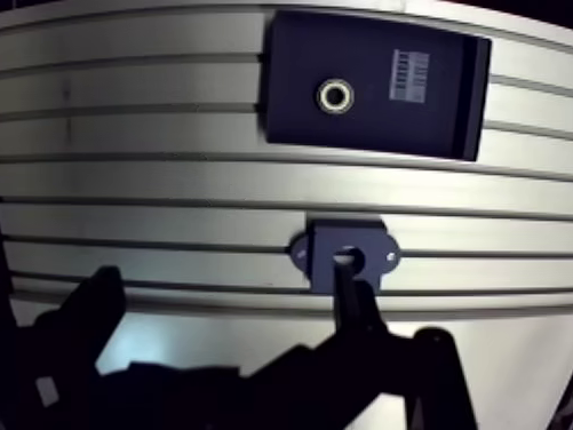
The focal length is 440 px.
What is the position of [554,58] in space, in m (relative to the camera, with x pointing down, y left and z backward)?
(-0.175, -0.291, -0.394)

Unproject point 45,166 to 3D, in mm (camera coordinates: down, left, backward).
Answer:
(-57, 275, -443)

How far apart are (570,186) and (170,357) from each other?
0.53m

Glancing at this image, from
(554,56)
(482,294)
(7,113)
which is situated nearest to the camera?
(554,56)

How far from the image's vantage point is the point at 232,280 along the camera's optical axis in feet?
1.59

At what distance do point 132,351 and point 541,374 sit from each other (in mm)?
559

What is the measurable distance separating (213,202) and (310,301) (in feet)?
0.51

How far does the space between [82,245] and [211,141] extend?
0.656 ft

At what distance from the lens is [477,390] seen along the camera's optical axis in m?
0.52

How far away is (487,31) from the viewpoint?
0.40 meters

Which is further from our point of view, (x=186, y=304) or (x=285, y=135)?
(x=186, y=304)

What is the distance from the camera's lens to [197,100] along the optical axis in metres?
0.42

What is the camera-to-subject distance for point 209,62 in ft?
1.35

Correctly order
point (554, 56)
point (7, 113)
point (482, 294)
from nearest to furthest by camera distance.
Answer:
point (554, 56)
point (7, 113)
point (482, 294)

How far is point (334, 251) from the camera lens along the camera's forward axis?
44.5 cm

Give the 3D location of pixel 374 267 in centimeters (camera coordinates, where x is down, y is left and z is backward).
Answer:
(5.4, -9.2, -45.1)

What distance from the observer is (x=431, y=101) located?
0.41 meters

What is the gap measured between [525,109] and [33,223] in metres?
0.58

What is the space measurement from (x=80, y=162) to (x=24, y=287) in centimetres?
19.7

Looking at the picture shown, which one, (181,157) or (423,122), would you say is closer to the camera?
(423,122)

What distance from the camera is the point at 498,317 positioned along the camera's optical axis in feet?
1.60

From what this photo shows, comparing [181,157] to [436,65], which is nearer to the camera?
[436,65]

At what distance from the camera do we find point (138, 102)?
42.0cm
